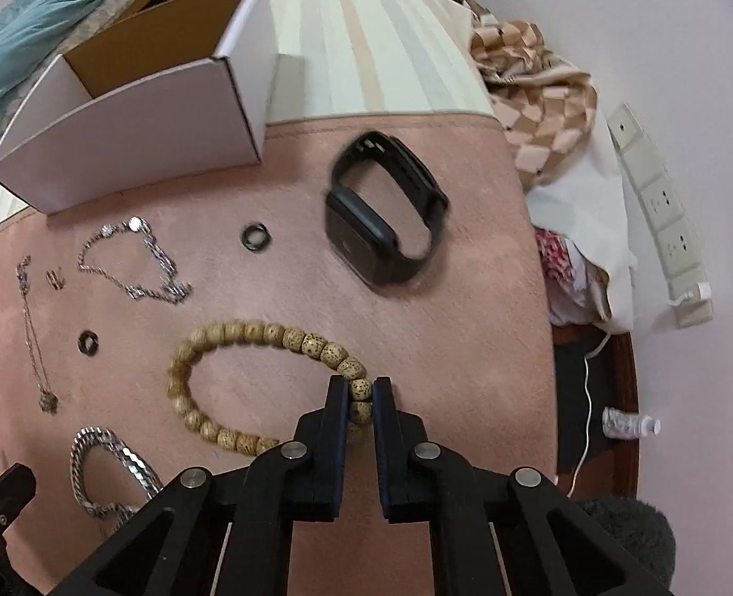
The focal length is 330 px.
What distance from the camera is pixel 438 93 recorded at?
0.180m

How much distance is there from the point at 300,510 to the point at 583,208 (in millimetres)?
603

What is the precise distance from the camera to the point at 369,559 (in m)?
0.108

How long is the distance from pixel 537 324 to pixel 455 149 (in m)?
0.104

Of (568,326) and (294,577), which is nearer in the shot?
(294,577)

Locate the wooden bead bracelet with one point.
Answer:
(255,329)

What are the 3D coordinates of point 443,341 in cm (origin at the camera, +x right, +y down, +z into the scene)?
(3.3, 1.8, 13.7)

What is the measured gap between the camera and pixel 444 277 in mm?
144

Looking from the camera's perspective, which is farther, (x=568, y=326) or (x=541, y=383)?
(x=568, y=326)

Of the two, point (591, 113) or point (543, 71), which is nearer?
point (591, 113)

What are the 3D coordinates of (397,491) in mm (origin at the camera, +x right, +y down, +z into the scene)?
(8, 46, 68)

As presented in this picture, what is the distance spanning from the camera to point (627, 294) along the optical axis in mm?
427

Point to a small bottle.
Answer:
(627, 424)

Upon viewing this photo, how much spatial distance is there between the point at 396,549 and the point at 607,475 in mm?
708

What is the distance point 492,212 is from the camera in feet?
0.511

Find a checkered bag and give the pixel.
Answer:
[536, 80]

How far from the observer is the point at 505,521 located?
61mm

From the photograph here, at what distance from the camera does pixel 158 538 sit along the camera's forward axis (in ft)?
0.153

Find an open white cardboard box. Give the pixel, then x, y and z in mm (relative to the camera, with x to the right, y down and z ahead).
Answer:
[140, 119], at (-101, -81, 104)

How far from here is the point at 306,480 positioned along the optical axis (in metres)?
0.071

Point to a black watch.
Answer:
(383,218)

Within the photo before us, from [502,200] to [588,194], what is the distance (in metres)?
0.500

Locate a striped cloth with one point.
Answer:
(361, 50)
